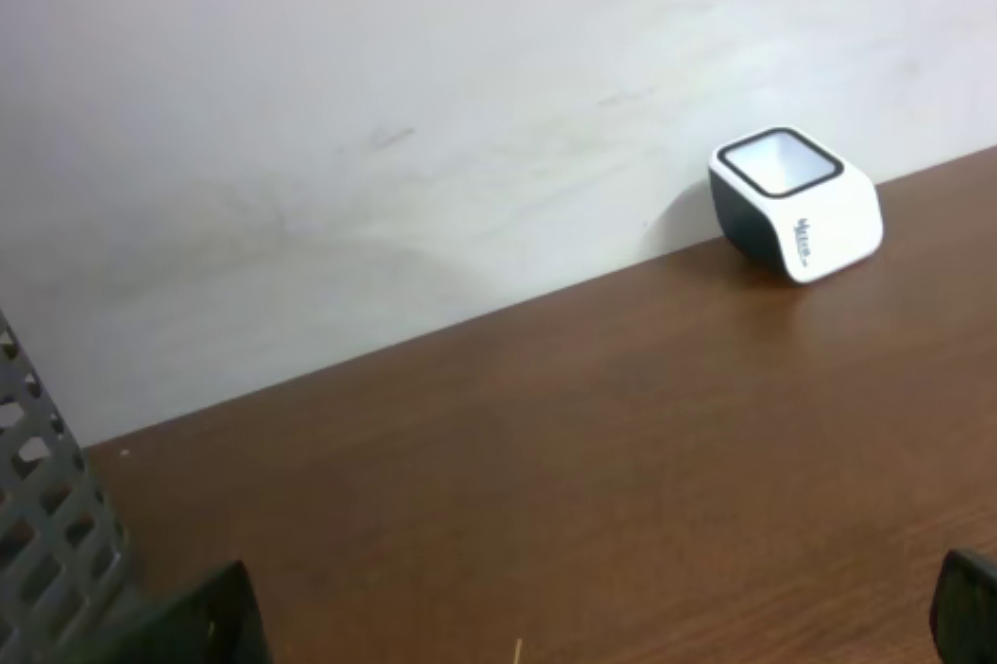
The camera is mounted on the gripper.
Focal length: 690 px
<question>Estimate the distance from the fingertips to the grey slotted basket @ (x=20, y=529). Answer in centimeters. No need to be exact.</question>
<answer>36cm</answer>
